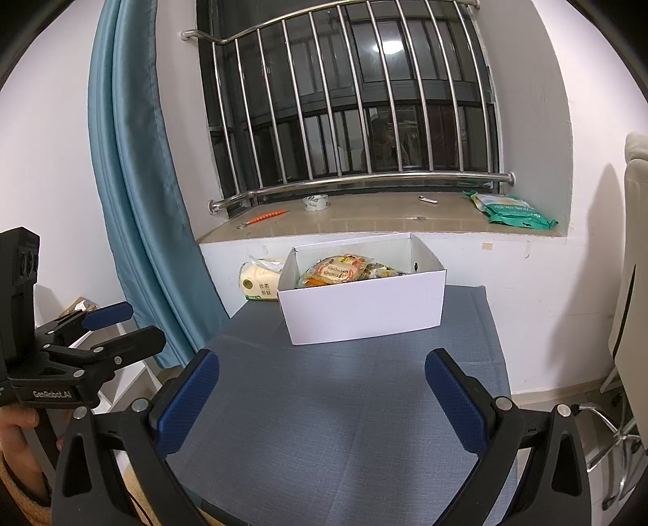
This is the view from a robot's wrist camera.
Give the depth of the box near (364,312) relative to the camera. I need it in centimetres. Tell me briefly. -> Close to 41.8 cm.
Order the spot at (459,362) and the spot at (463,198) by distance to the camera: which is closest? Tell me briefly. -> The spot at (459,362), I think.
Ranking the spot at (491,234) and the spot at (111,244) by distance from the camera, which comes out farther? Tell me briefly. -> The spot at (111,244), it's more distant.
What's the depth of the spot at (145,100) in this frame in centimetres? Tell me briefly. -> Looks like 47.4 cm.
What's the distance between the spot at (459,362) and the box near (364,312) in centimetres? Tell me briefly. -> Close to 18.7 cm.
